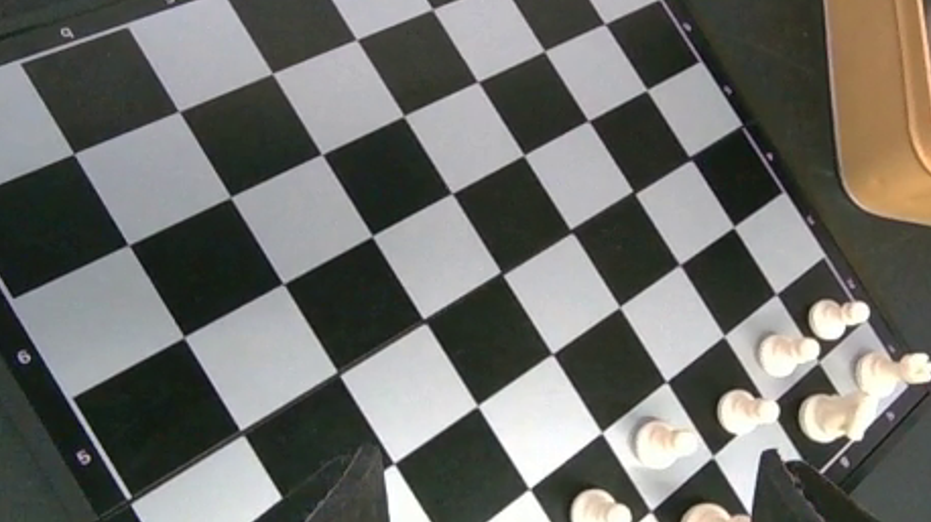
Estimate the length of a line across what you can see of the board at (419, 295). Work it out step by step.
Real size ≈ 26.8 cm
Edge pixels: (78, 500), (740, 103)
Size in pixels = sqrt((740 - 78)^2 + (500 - 103)^2) = 772 px
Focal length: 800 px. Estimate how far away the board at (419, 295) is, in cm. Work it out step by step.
Depth = focal length * real size / size in pixels = 800 * 26.8 / 772 = 27.8 cm
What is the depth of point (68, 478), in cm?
21.0
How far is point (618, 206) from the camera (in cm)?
29.8
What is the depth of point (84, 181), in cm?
23.0
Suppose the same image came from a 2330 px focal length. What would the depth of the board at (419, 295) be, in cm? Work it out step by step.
Depth = focal length * real size / size in pixels = 2330 * 26.8 / 772 = 80.9 cm
